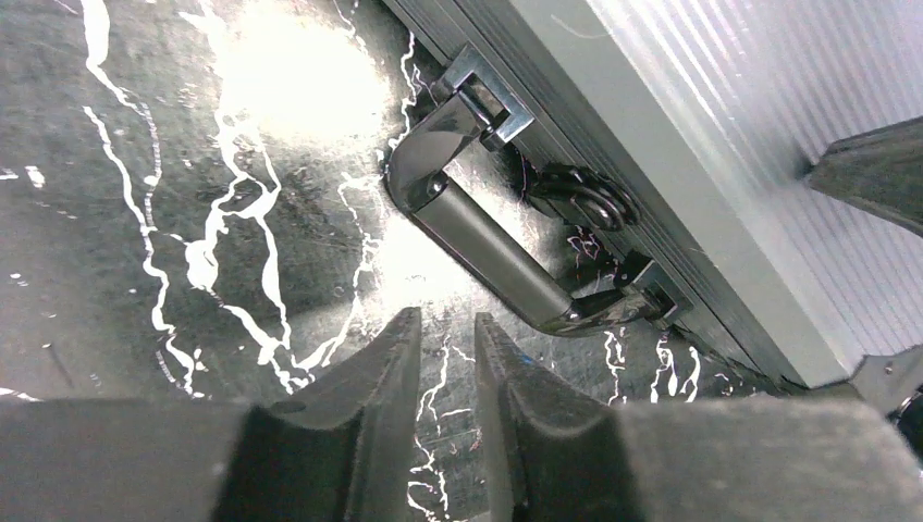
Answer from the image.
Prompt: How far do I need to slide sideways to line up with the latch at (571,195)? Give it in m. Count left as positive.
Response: -0.049

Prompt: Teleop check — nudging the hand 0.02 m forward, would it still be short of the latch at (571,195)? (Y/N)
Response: Y

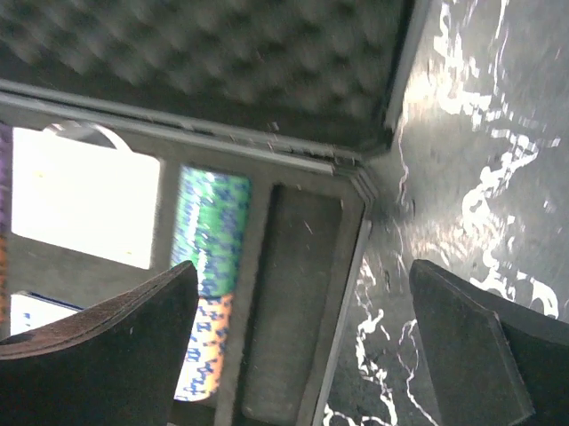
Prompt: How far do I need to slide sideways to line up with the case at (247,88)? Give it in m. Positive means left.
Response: +0.023

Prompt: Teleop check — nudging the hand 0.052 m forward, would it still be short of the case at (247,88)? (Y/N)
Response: Y

